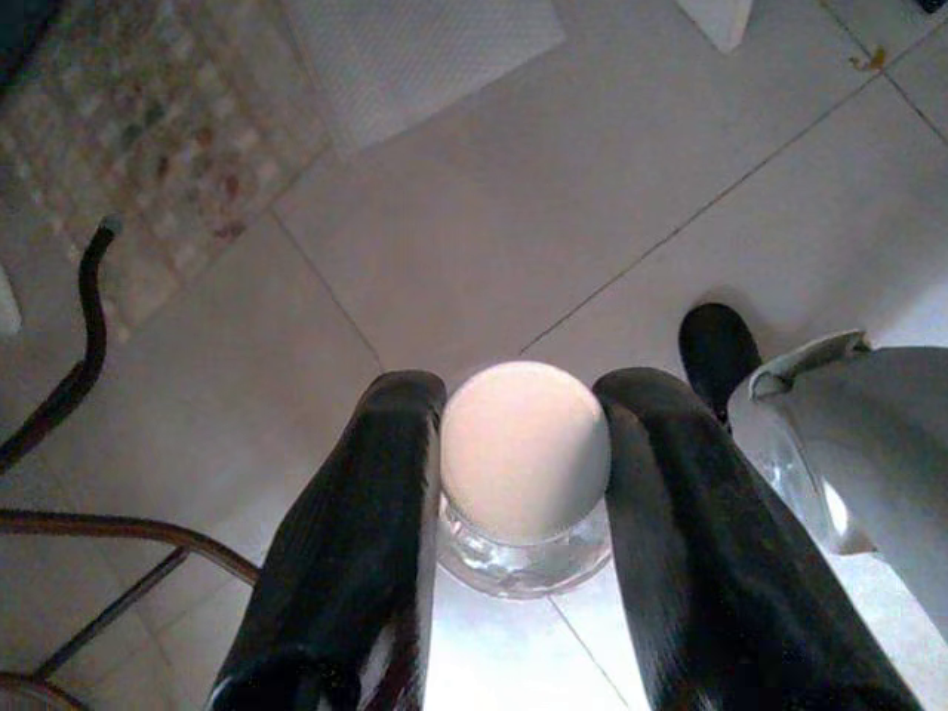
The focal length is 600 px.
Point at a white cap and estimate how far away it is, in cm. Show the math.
Location: (525, 430)
Edge pixels: (525, 362), (525, 544)
Apparent size = 544 - 362 = 182 px
Physical size ~ 2.6 cm
Depth = focal length * physical size / apparent size = 600 * 2.6 / 182 = 8.6 cm
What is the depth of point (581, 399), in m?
0.089
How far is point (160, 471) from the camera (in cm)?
86.8
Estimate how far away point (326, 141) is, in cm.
71.7
